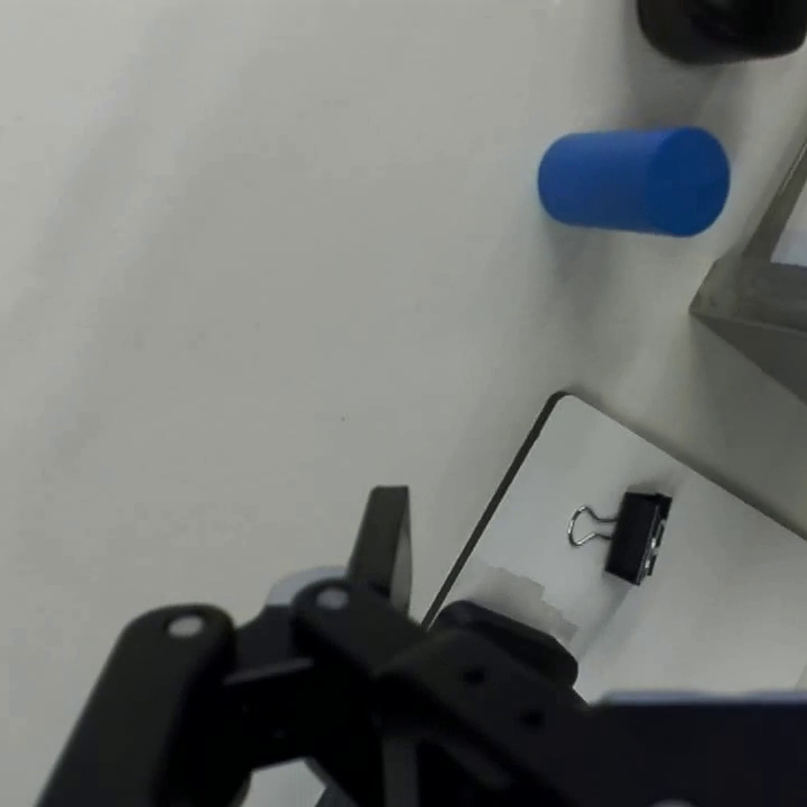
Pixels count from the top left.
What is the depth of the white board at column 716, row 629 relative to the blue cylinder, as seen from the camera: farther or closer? farther
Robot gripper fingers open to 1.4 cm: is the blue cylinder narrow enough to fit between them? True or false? False.
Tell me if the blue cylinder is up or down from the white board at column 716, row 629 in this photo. up
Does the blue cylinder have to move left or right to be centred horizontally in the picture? left
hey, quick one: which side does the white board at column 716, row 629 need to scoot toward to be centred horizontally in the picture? left
